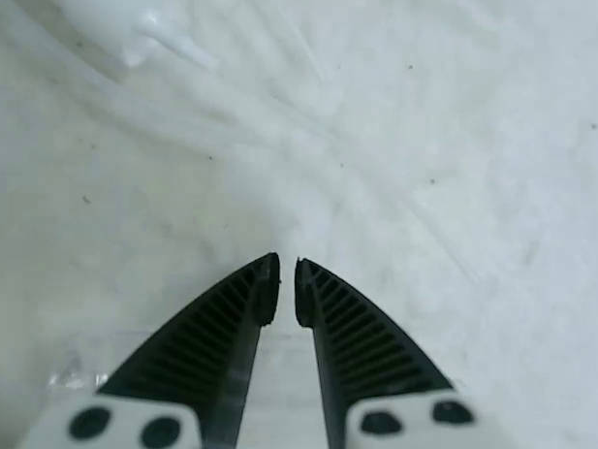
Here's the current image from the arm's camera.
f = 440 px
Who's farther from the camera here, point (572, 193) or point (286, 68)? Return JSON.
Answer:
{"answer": "point (572, 193)"}
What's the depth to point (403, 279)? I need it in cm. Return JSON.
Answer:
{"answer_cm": 16}
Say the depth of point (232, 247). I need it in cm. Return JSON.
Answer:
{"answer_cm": 15}
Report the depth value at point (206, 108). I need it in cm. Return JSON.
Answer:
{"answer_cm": 15}
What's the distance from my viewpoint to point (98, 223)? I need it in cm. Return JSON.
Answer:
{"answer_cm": 15}
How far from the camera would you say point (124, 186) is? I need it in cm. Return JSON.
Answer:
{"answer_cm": 14}
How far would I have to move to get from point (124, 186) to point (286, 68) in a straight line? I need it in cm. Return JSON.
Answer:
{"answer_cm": 7}
